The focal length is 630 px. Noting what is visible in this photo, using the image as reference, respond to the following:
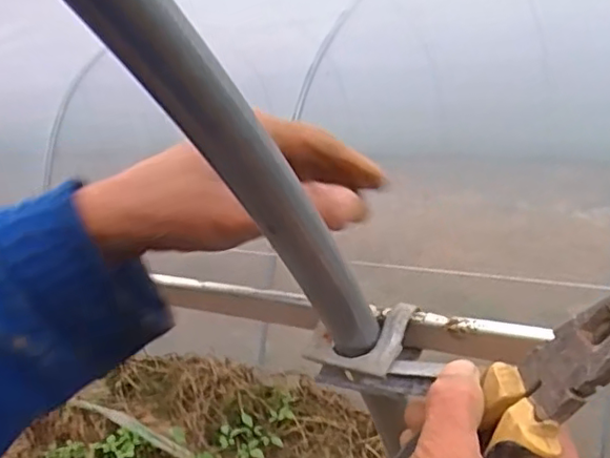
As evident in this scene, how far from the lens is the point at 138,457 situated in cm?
209.4

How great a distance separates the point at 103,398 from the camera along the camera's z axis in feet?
7.626

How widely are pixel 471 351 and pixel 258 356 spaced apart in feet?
7.787

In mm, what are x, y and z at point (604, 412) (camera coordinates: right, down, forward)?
(768, 471, 1619)

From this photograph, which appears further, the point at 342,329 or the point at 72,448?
the point at 72,448

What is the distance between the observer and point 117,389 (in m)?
2.327

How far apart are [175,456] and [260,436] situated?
0.292 meters

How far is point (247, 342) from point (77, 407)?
684 millimetres

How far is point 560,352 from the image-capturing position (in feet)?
0.871

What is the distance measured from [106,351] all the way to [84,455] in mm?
2051

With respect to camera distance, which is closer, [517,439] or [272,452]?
[517,439]

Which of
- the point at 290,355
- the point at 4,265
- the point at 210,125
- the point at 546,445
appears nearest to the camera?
the point at 210,125

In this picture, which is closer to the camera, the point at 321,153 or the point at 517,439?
the point at 517,439

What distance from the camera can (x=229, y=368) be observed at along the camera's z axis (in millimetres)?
2368

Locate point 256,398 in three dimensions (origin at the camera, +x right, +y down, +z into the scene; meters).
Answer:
(-0.168, 0.582, 2.163)

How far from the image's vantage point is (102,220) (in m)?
0.309

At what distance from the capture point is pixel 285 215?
25.8 cm

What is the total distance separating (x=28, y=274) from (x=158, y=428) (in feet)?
6.800

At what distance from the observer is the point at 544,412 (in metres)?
0.262

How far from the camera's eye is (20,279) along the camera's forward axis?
30.4cm

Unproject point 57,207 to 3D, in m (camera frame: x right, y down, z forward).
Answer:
(-0.122, -0.011, 0.312)

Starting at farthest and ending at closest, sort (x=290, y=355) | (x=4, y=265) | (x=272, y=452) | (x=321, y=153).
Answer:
1. (x=290, y=355)
2. (x=272, y=452)
3. (x=321, y=153)
4. (x=4, y=265)

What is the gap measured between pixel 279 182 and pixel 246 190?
13mm
